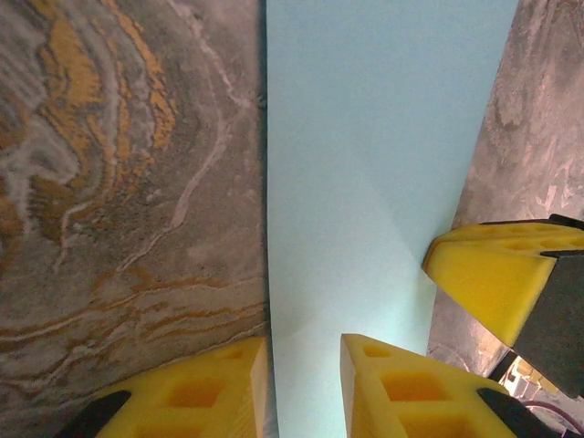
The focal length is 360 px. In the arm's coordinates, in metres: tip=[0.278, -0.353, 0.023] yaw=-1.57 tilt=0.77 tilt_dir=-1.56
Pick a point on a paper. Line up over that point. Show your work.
Paper: pixel (380, 86)
Spot straight below the gripper: (283, 339)
Gap right in the image ~ 0.032 m
Gap up in the image ~ 0.063 m
Image right, in the arm's axes = (cos(yaw), sin(yaw)) = (cos(-1.57), sin(-1.57)) = (0.001, -1.000)
Image up, in the arm's axes = (-sin(yaw), cos(yaw)) = (1.000, 0.001)
Move = gap right * image right + gap up * image up = 0.032 * (0.001, -1.000) + 0.063 * (1.000, 0.001) = (0.063, -0.032) m
Target = tip + move = (0.278, -0.353) + (0.063, -0.032) = (0.341, -0.385) m
Distance to move = sqrt(0.063**2 + (-0.032)**2) = 0.071 m
Already lined up (within 0.02 m)? 0.071 >= 0.02, so no
